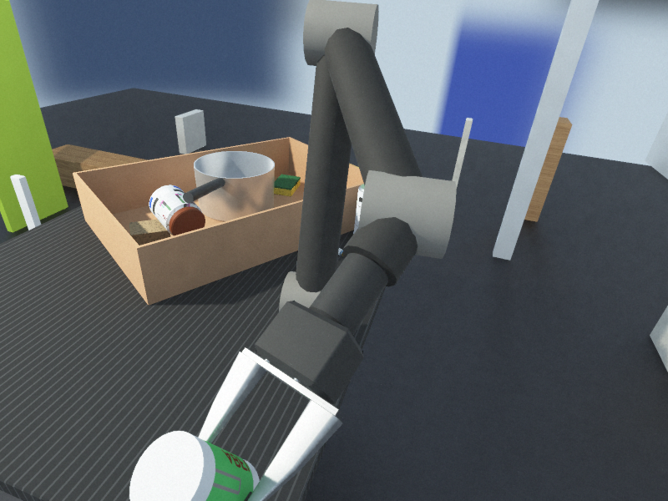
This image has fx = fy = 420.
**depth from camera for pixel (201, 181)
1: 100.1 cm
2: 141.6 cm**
1: 100.1 cm

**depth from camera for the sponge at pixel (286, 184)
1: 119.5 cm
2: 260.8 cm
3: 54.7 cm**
1: 119.5 cm

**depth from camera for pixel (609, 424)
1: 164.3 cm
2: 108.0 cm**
1: 164.3 cm

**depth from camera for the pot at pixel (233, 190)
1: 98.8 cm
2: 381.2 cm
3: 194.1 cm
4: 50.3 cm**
1: 98.8 cm

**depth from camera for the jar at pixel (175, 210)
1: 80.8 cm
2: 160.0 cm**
1: 80.8 cm

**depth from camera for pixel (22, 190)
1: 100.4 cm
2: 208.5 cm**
2: 208.5 cm

